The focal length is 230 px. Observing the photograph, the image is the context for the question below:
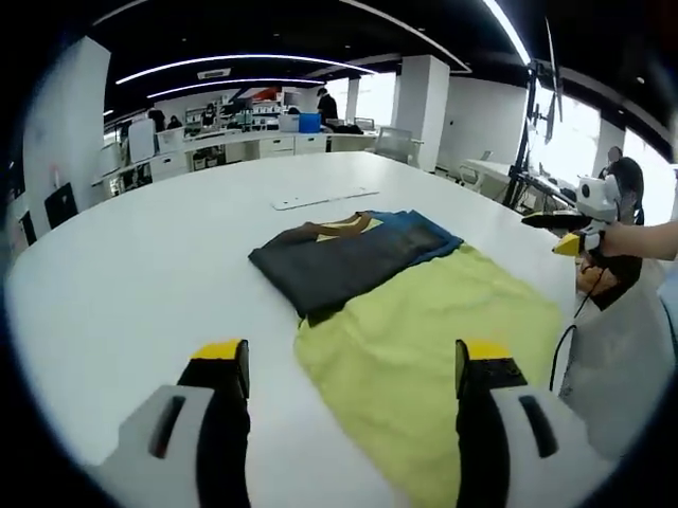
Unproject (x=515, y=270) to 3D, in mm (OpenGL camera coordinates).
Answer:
(313, -41, -336)

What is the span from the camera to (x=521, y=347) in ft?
0.640

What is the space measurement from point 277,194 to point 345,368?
1.519 feet

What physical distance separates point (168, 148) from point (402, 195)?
2.148 metres

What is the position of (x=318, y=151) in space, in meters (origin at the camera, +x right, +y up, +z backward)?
(-0.354, 1.108, -2.377)

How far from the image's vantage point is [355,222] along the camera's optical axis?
0.411 metres

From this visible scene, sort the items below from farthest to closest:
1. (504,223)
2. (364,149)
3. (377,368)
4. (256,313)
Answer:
(364,149) > (504,223) > (256,313) > (377,368)

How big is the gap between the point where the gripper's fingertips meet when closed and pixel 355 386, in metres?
0.081

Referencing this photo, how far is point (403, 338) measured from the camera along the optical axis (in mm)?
214

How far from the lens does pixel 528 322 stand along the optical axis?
228 millimetres

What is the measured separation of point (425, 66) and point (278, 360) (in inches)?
193.21

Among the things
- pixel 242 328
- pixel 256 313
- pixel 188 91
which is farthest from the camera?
pixel 188 91

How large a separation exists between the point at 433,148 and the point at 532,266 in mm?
4554

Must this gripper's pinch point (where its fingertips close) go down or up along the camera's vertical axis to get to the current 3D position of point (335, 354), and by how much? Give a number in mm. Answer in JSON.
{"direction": "down", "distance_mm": 48}

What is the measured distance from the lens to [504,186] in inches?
72.53

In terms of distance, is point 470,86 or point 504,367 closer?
point 504,367

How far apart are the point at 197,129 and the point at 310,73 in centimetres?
394.4

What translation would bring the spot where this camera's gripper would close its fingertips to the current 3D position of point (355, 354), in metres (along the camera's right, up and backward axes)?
(0.008, -0.048, -0.070)

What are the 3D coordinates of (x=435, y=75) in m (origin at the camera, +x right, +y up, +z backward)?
(1.709, 3.418, -3.182)

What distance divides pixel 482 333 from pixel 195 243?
45.3 centimetres

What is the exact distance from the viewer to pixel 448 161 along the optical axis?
15.278 feet

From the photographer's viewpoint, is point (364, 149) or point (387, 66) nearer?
point (364, 149)

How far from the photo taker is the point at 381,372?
0.589 feet

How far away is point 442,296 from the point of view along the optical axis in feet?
0.884

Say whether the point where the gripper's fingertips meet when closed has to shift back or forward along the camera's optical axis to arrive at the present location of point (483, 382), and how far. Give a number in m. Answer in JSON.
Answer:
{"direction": "back", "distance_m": 0.066}

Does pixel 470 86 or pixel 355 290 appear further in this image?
pixel 470 86

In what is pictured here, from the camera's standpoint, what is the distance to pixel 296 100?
4.392 m
